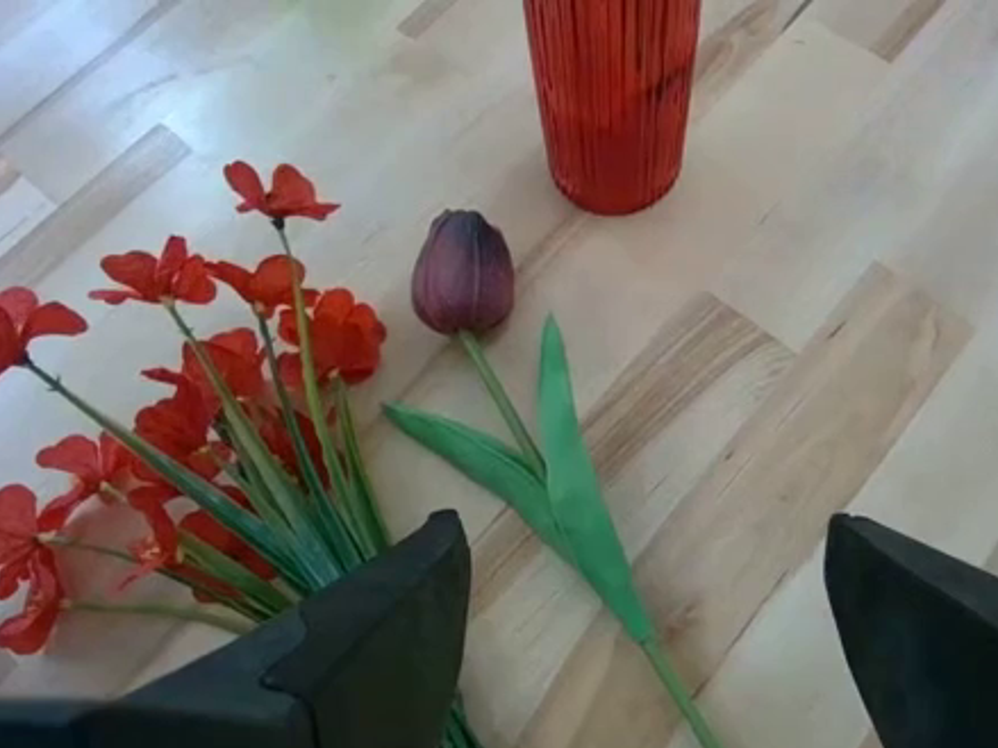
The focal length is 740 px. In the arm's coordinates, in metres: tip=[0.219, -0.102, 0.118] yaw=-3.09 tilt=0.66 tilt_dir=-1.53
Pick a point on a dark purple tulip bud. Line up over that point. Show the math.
Dark purple tulip bud: pixel (464, 280)
Going straight down, the gripper lands at: (618, 598)
Offset right in the picture ≈ -0.049 m
Offset up in the picture ≈ 0.102 m
Picture right, in the arm's axes = (cos(yaw), sin(yaw)) = (cos(-3.09), sin(-3.09)) = (-0.999, -0.052)
Picture up, in the arm's axes = (-sin(yaw), cos(yaw)) = (0.052, -0.999)
Move = offset right · picture right + offset up · picture up = -0.049 · (-0.999, -0.052) + 0.102 · (0.052, -0.999) = (0.054, -0.099) m
Target = tip + move = (0.219, -0.102) + (0.054, -0.099) = (0.273, -0.201) m
Length of the move = √(0.054² + (-0.099)²) = 0.113 m
Lined up to begin with (within 0.02 m)? 0.113 ≥ 0.02, so no
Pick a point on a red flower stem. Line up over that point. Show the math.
Red flower stem: pixel (192, 614)
Going straight down, the gripper lands at: (618, 598)
Offset right in the picture ≈ -0.137 m
Offset up in the picture ≈ -0.004 m
Picture right, in the arm's axes = (cos(yaw), sin(yaw)) = (cos(-3.09), sin(-3.09)) = (-0.999, -0.052)
Picture up, in the arm's axes = (-sin(yaw), cos(yaw)) = (0.052, -0.999)
Move = offset right · picture right + offset up · picture up = -0.137 · (-0.999, -0.052) + (-0.004) · (0.052, -0.999) = (0.137, 0.011) m
Target = tip + move = (0.219, -0.102) + (0.137, 0.011) = (0.356, -0.091) m
Length of the move = √(0.137² + 0.011²) = 0.137 m
Lined up to begin with (within 0.02 m)? 0.137 ≥ 0.02, so no
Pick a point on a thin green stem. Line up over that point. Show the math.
Thin green stem: pixel (469, 339)
Going straight down, the gripper lands at: (618, 598)
Offset right in the picture ≈ -0.049 m
Offset up in the picture ≈ 0.087 m
Picture right, in the arm's axes = (cos(yaw), sin(yaw)) = (cos(-3.09), sin(-3.09)) = (-0.999, -0.052)
Picture up, in the arm's axes = (-sin(yaw), cos(yaw)) = (0.052, -0.999)
Move = offset right · picture right + offset up · picture up = -0.049 · (-0.999, -0.052) + 0.087 · (0.052, -0.999) = (0.053, -0.084) m
Target = tip + move = (0.219, -0.102) + (0.053, -0.084) = (0.272, -0.186) m
Length of the move = √(0.053² + (-0.084)²) = 0.099 m
Lined up to begin with (within 0.02 m)? 0.099 ≥ 0.02, so no
